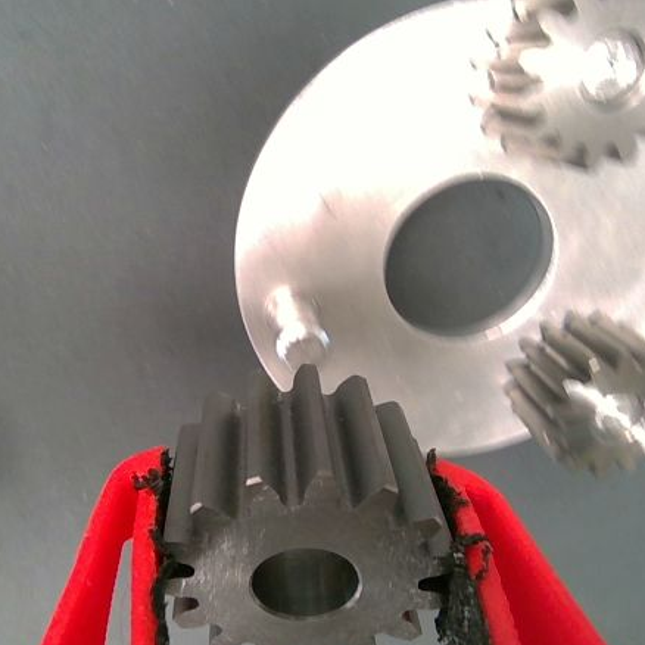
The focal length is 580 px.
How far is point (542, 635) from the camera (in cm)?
6.4
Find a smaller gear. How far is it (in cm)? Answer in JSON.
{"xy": [598, 395], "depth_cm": 15.8}
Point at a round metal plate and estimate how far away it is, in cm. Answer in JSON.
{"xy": [382, 133], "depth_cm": 15.3}
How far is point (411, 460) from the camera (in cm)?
8.1
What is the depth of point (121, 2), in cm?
14.5
